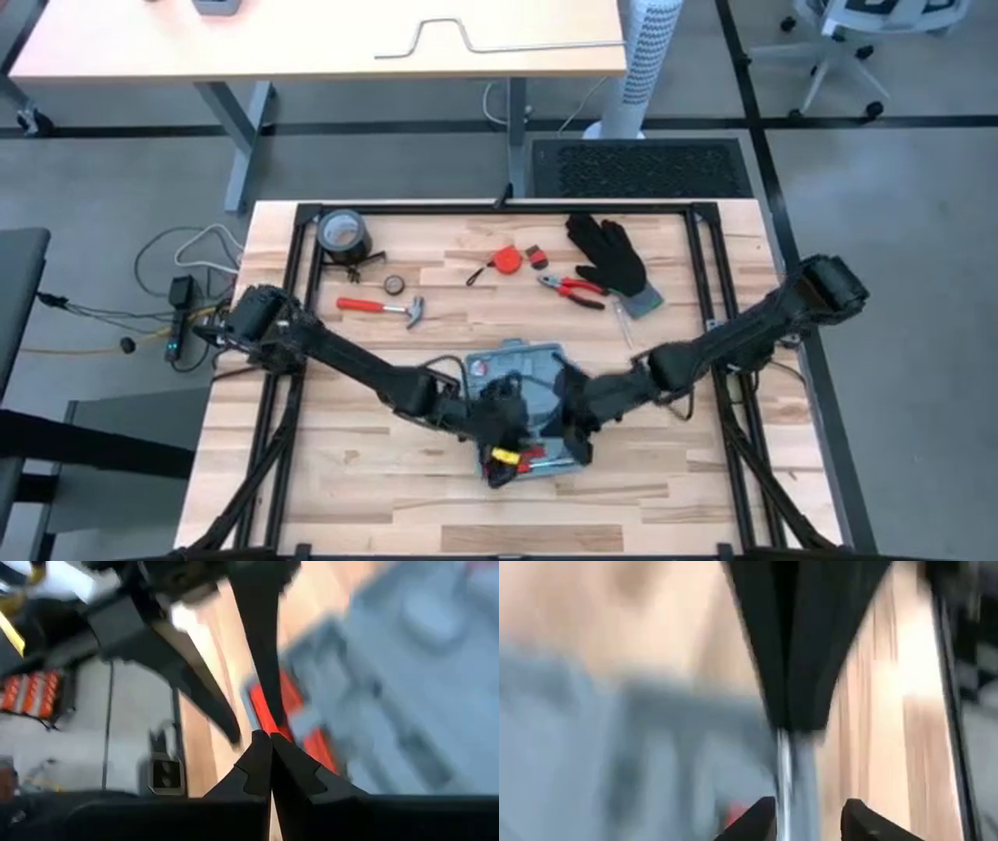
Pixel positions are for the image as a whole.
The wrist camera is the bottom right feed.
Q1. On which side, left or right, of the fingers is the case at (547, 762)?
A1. It's left for the case at (547, 762).

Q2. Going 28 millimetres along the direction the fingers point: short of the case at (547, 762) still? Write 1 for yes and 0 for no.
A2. 1

